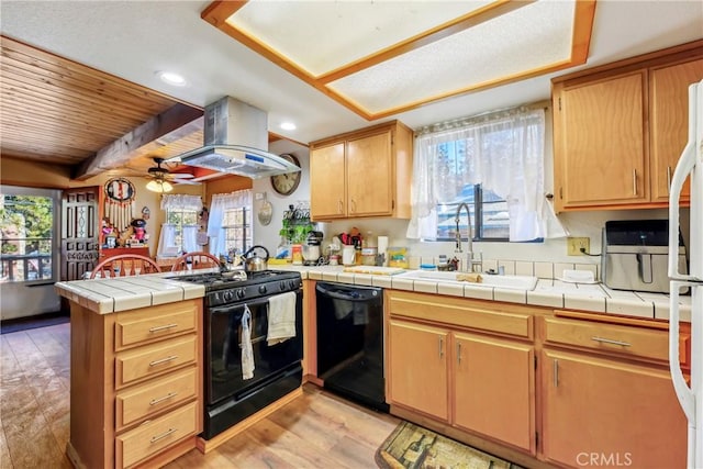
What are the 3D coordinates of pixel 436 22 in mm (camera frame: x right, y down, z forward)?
(390, -972, 1353)

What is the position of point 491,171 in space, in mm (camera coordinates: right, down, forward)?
(1039, -464, 2188)

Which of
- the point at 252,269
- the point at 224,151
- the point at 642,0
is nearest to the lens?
the point at 642,0

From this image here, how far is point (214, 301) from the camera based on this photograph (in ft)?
5.54

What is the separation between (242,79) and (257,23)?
477mm

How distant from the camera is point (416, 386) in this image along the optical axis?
1.84 metres

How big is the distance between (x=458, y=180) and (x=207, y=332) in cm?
205

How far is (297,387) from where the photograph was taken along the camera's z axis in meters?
2.22

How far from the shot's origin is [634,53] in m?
1.50

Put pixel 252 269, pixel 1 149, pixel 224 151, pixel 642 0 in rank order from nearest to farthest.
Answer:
pixel 642 0, pixel 224 151, pixel 252 269, pixel 1 149

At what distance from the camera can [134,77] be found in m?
1.73

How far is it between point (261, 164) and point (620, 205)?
88.3 inches

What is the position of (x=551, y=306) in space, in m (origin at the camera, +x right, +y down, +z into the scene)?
(0.99, 0.36, 1.45)

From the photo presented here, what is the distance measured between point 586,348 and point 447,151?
1.63 meters

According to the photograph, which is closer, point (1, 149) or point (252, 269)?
point (252, 269)

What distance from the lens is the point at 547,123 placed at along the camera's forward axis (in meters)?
2.04

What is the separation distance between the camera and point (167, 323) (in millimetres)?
1523

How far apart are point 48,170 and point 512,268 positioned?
21.1ft

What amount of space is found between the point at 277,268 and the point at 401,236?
3.88 ft

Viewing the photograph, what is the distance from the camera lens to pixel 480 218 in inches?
92.0

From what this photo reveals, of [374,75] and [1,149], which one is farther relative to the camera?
[1,149]

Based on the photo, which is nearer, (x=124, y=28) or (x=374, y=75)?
(x=124, y=28)

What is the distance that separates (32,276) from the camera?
15.3 feet
